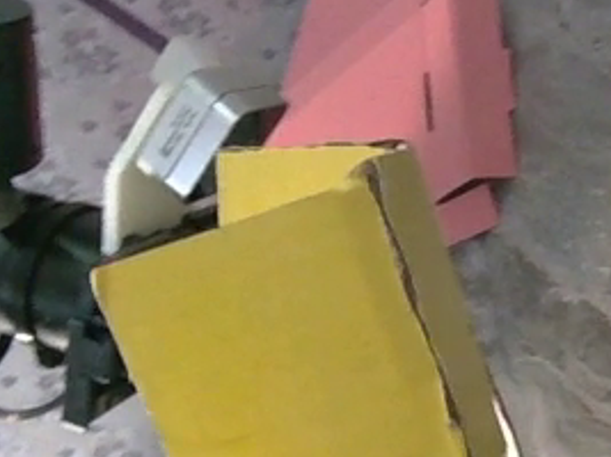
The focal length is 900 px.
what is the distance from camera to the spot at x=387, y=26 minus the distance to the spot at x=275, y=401 47.6 centimetres
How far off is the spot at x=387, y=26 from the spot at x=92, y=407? 35.3 centimetres
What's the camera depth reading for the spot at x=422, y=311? 11.1 centimetres
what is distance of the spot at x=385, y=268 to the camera 11.0 centimetres
